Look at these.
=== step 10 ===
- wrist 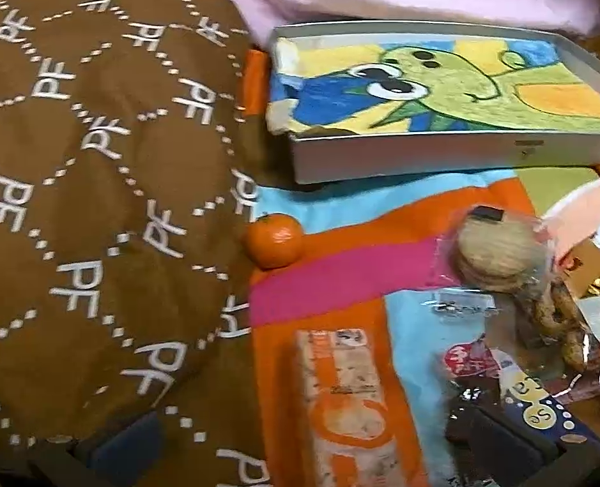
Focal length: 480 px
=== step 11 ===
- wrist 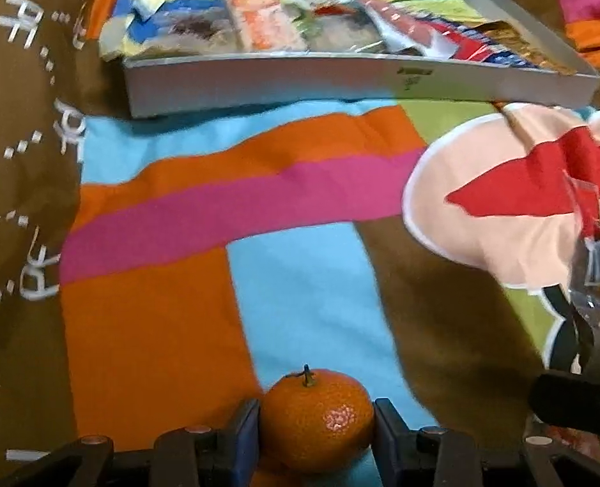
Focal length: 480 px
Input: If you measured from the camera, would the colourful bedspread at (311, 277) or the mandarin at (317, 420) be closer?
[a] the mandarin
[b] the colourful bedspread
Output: a
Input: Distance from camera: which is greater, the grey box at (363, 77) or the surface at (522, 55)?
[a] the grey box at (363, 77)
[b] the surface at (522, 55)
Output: b
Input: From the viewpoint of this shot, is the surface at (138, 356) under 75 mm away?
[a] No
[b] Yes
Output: a
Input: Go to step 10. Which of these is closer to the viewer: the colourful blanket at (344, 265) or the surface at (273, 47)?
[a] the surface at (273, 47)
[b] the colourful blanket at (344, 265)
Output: b
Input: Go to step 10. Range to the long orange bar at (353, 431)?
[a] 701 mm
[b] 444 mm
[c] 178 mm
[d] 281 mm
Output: c
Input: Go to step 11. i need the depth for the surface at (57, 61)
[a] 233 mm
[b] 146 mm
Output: a
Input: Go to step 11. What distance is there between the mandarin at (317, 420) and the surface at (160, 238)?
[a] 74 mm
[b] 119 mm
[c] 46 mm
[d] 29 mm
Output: b
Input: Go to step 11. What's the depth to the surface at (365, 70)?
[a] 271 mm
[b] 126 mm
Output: a
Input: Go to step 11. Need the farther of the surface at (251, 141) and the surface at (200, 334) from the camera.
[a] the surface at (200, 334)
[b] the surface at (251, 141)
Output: b
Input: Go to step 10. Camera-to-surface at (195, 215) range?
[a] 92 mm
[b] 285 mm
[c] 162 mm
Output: b
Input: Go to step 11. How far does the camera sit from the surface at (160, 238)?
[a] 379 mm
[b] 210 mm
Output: b
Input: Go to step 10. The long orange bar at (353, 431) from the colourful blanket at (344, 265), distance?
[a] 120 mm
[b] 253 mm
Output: a
